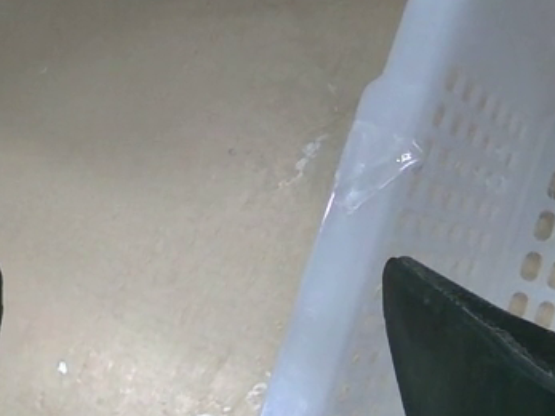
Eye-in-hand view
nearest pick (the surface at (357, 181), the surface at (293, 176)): The surface at (357, 181).
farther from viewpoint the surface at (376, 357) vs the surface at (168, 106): The surface at (168, 106).
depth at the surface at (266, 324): 31 centimeters.
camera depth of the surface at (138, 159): 33 centimeters.
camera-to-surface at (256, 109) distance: 31 centimeters.
